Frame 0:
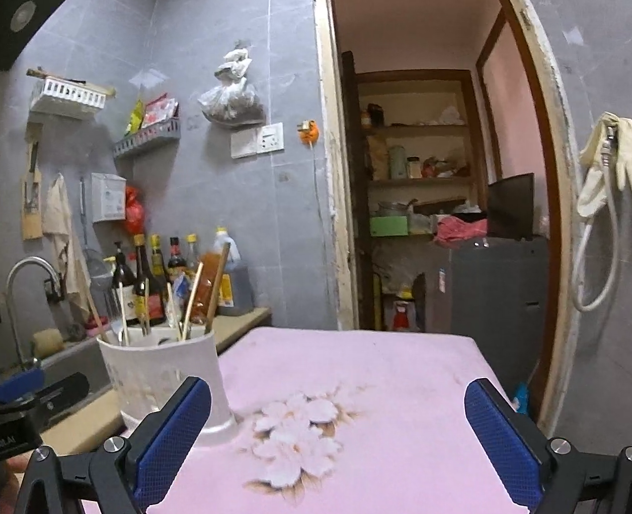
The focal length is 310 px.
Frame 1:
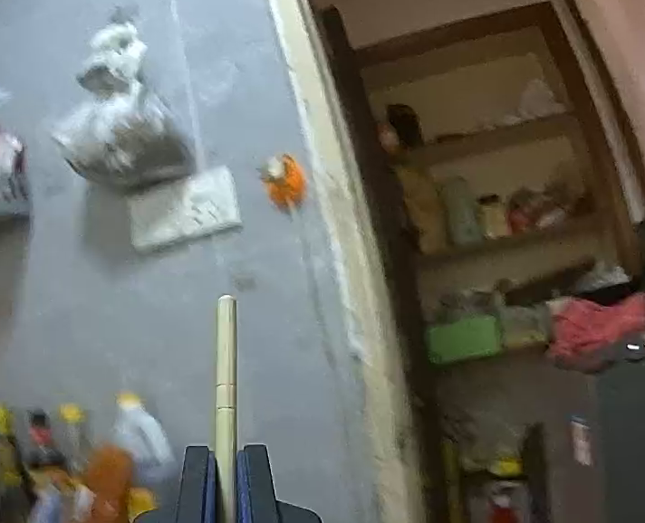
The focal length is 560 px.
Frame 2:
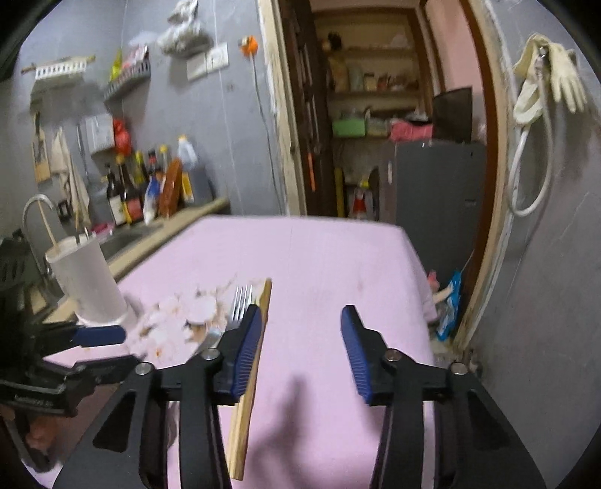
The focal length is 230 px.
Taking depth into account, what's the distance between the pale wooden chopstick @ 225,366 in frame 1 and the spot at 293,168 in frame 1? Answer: 25.0 in
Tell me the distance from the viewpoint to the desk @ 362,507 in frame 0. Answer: 7.4 in
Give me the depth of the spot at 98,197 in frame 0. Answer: 31.1 in
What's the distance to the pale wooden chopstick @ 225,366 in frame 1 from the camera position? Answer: 5.4 in
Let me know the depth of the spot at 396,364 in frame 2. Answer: 2.7 in
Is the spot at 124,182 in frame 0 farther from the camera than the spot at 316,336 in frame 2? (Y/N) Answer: Y
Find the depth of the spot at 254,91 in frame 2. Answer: 22.4 in
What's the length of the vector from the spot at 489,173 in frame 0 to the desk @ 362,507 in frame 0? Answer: 80.9 in
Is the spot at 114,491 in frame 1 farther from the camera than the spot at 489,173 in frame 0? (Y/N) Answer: N
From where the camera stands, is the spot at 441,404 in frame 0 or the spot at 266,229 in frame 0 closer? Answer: the spot at 441,404 in frame 0
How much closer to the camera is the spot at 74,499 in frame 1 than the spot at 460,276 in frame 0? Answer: 16.8 in
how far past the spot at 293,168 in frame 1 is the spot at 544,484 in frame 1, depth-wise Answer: 24.9 in
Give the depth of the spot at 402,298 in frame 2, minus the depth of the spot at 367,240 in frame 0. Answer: -59.7 in
